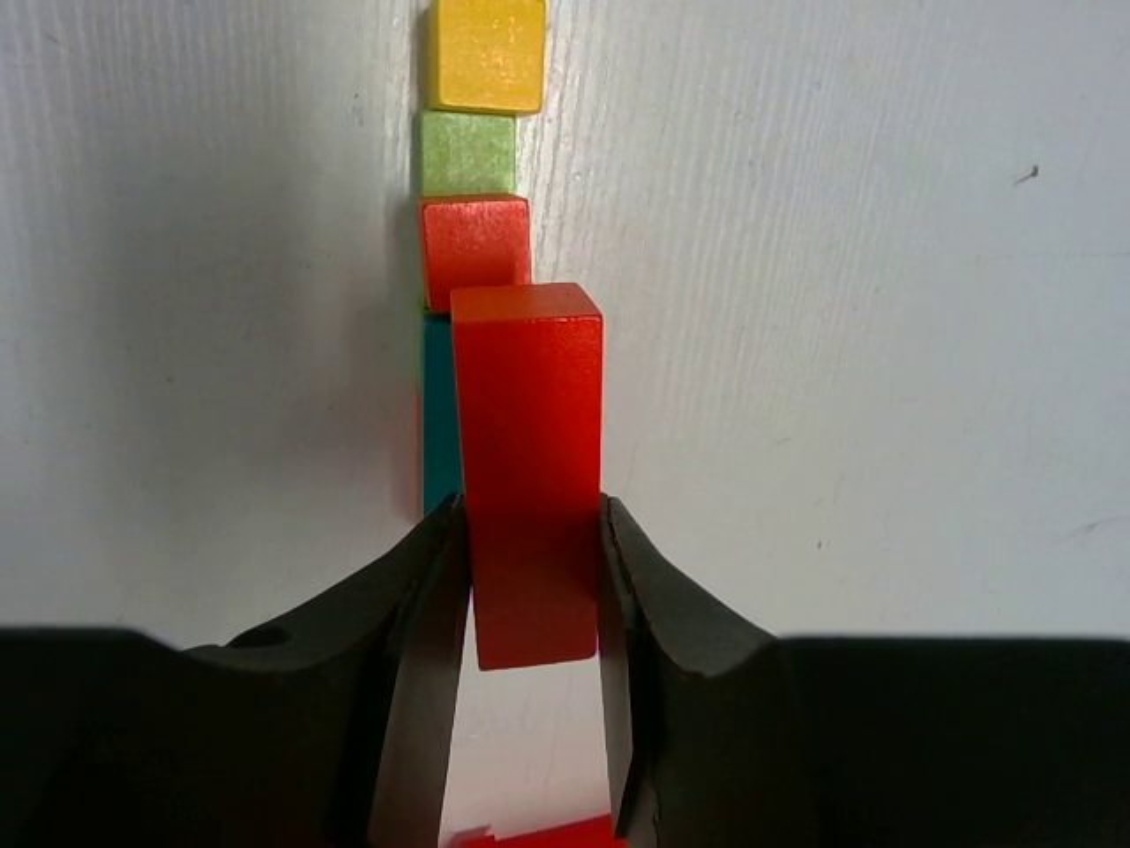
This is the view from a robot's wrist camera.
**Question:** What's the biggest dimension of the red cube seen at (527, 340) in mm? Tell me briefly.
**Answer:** About 77 millimeters.

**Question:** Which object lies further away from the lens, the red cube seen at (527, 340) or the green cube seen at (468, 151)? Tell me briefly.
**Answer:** I'd go with the green cube.

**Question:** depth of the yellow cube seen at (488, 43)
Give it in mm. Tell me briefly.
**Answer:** 158 millimeters or so.

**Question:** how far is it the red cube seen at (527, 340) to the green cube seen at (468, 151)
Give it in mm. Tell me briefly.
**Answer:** My estimate is 84 millimeters.

